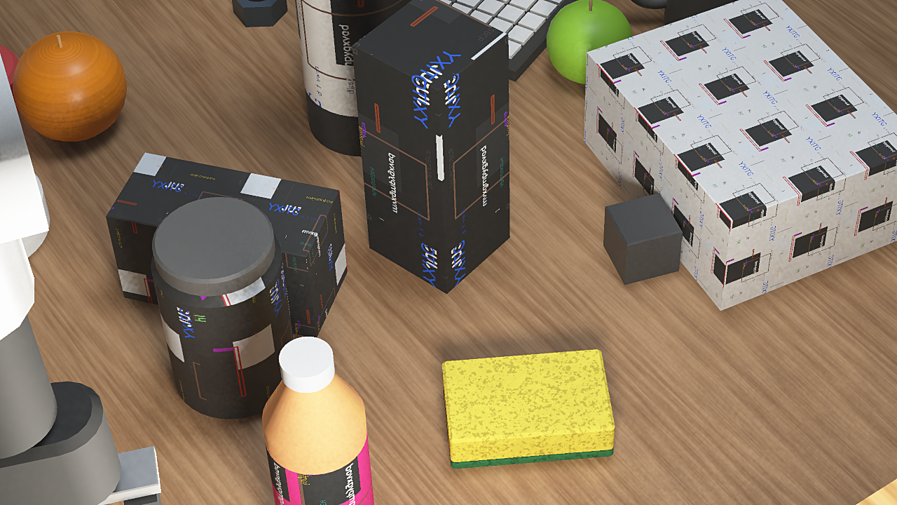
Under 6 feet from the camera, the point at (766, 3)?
yep
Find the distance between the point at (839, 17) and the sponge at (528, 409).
1.6 feet
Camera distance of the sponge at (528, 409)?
3.8 feet
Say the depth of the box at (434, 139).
3.8 feet
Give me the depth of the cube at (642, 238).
4.1 feet
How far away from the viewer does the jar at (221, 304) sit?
3.7 feet
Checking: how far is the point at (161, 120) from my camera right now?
4.6 feet
